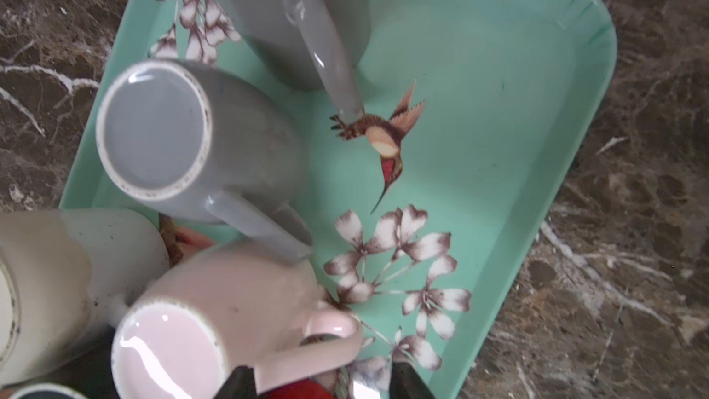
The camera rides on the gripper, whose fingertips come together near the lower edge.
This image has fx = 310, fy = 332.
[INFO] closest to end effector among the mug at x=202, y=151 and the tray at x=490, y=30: the mug
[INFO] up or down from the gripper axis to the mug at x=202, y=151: up
